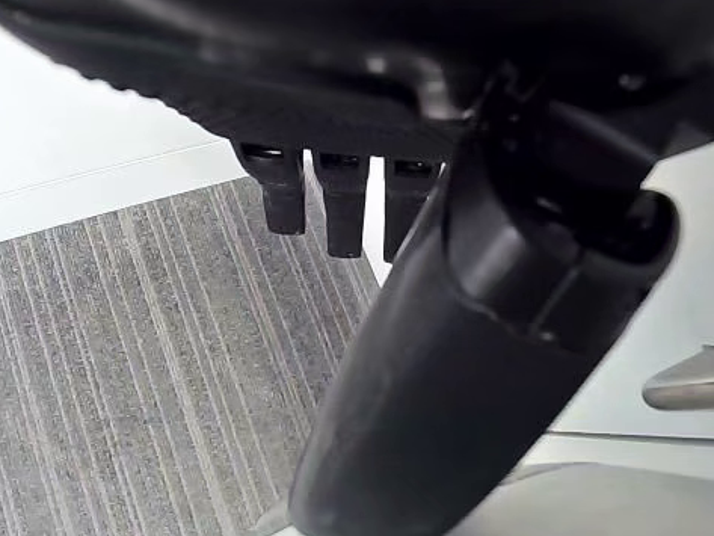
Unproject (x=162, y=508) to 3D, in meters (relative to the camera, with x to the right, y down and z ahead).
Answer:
(-0.239, 0.300, 0.617)

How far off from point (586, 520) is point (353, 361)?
94 mm

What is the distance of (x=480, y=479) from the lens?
2.60 inches

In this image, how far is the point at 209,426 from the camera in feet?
2.11

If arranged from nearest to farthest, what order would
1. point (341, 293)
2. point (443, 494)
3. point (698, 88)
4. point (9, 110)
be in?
point (698, 88) → point (443, 494) → point (9, 110) → point (341, 293)

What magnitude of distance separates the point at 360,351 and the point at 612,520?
101 mm

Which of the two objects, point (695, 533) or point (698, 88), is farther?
point (695, 533)

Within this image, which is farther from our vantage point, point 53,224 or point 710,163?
point 53,224

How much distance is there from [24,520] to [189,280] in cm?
33.8

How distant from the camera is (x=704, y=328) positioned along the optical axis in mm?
145

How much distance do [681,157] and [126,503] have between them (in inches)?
27.57

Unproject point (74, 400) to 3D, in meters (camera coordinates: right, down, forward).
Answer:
(-0.349, 0.167, 0.637)

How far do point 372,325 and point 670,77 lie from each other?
0.05 meters

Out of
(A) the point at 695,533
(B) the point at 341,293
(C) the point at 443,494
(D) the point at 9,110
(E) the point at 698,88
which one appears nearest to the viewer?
(E) the point at 698,88

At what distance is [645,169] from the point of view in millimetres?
50

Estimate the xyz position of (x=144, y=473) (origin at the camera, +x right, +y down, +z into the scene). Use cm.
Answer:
(-26.4, 25.9, 62.6)

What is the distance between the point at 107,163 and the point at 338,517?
65.5 centimetres

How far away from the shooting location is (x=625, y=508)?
0.12m

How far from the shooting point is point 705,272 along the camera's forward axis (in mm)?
134

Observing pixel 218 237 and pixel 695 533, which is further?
pixel 218 237

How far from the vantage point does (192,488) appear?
0.62m

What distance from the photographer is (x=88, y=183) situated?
25.41 inches

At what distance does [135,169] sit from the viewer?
2.144 ft
